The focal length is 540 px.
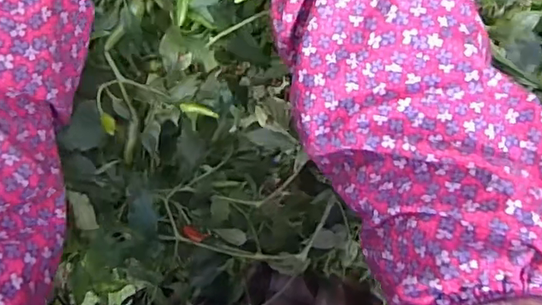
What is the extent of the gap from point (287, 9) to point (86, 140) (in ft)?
0.547

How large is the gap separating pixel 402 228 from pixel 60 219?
0.195 m

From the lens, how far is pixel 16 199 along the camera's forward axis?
0.949 feet

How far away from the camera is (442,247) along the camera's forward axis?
0.262 m

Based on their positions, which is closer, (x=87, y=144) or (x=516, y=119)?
(x=516, y=119)

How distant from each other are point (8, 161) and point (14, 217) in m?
0.032

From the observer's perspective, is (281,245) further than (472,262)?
Yes

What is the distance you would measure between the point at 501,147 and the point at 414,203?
7.2cm

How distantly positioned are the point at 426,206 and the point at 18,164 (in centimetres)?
21.5

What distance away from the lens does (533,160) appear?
305 millimetres

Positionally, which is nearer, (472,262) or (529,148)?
(472,262)

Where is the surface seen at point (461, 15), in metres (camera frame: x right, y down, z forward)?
(0.107, -0.077, 0.302)

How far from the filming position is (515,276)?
0.827 ft

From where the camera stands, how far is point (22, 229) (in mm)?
297

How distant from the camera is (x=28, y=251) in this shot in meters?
0.281

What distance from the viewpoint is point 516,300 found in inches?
9.98

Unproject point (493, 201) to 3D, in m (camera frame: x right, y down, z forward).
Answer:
(0.108, 0.024, 0.261)

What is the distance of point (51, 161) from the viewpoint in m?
0.325

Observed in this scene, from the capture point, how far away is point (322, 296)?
1.718 ft

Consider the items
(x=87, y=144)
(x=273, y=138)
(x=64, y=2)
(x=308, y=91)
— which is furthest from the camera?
(x=273, y=138)

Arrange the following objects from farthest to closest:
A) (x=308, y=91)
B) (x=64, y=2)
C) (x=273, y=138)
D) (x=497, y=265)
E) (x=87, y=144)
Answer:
(x=273, y=138) > (x=87, y=144) > (x=308, y=91) > (x=64, y=2) > (x=497, y=265)

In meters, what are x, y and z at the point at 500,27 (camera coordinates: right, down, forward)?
(0.137, -0.074, 0.319)

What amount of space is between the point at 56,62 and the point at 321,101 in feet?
0.490
